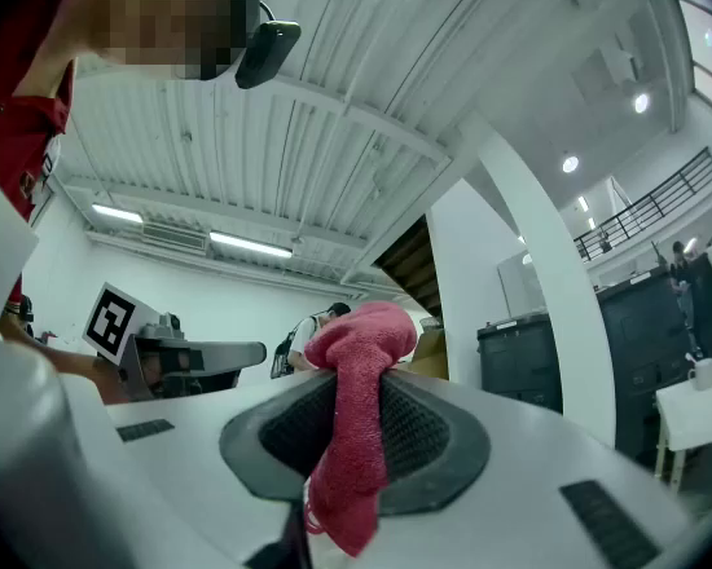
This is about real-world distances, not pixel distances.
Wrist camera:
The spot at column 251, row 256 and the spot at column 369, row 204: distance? It's about 247.0 centimetres.
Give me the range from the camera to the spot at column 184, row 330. Depth: 274.6 centimetres.
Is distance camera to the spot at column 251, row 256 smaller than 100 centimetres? no
